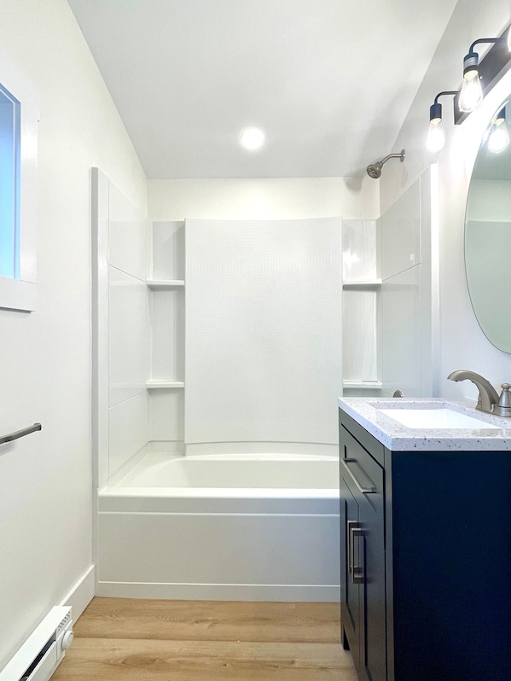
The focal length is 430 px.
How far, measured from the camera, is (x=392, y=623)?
966 mm

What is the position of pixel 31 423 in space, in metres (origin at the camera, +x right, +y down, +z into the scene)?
(-0.78, 0.29, 1.51)

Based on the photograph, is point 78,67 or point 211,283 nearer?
point 78,67

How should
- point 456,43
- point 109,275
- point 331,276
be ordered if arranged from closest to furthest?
1. point 456,43
2. point 109,275
3. point 331,276

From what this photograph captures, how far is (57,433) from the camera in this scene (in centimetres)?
170

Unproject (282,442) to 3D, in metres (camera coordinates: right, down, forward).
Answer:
(0.18, 0.68, 2.90)

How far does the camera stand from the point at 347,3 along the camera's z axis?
184 cm

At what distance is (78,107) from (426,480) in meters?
2.00

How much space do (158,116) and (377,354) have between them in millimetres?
2017

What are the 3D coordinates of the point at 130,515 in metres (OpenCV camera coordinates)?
(-0.58, 0.81, 2.01)

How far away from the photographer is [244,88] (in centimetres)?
227

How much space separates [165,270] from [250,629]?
215cm

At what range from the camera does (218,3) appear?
184cm

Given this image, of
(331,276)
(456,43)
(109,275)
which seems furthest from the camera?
(331,276)

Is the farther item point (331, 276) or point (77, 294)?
point (331, 276)

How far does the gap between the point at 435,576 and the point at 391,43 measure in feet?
7.23

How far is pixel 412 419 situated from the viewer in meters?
1.52

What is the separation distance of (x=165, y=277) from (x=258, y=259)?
666mm

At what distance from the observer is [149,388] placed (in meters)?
2.92

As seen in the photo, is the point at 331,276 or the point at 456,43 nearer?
the point at 456,43

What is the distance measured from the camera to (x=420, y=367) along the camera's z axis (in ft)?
6.92

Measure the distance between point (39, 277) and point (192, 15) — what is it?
1.36 metres

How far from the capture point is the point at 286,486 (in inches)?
110
